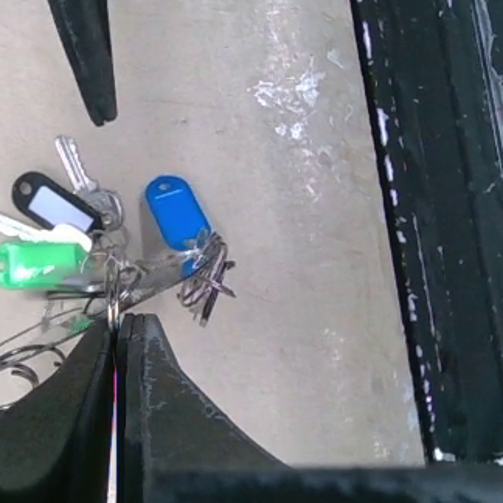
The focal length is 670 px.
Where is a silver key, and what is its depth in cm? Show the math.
Location: (101, 197)
Opposite edges: (56, 142), (120, 224)
Size in the image = √((120 - 56)² + (224 - 142)²) = 104 px
Actual size ≈ 5.1 cm
Depth = focal length · actual size / size in the image = 670 · 5.1 / 104 = 32.9 cm
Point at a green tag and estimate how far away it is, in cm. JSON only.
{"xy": [28, 266], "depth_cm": 31.6}
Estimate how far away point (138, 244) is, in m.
0.327
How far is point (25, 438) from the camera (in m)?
0.082
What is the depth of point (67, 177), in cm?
32.8
